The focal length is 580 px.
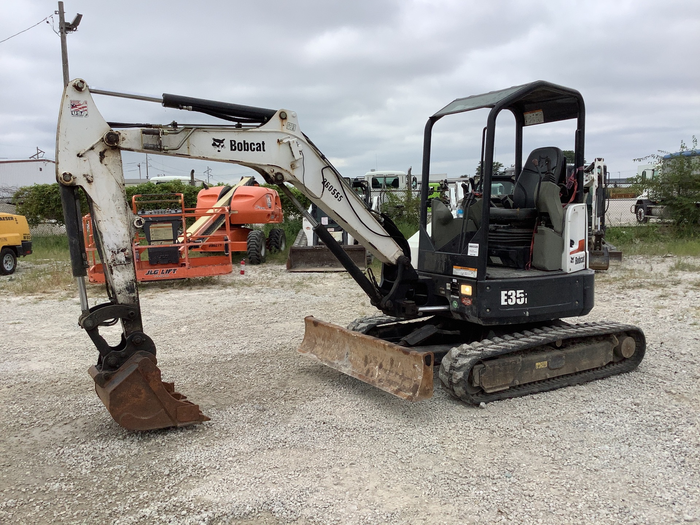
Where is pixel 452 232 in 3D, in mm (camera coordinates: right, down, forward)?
(926, -267, 5207)

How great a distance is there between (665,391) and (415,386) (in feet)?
7.66

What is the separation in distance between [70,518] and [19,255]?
12.1 m

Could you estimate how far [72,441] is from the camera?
4219mm

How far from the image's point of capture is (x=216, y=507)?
3.29 m

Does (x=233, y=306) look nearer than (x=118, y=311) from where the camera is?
No

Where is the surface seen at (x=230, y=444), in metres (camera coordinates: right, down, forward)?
(-0.85, 1.29, 4.12)

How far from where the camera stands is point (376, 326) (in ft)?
19.2

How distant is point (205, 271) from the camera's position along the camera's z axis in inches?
445

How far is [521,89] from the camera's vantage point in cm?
484

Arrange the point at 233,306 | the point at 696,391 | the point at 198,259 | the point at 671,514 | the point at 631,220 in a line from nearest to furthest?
the point at 671,514 < the point at 696,391 < the point at 233,306 < the point at 198,259 < the point at 631,220

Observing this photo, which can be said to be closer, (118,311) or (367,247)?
(118,311)

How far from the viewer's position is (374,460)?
386 centimetres

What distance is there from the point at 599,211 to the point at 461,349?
6879mm

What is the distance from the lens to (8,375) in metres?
5.87

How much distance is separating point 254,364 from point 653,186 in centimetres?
1557

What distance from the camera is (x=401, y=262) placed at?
5.37m

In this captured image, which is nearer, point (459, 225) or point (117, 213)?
point (117, 213)

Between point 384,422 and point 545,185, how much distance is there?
2.57 m

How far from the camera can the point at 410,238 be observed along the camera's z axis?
10.7 m

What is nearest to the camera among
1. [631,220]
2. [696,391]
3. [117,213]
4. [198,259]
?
[117,213]

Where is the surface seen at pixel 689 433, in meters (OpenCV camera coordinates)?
(2.46, 1.24, 4.20)

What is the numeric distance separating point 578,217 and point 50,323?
7090 millimetres
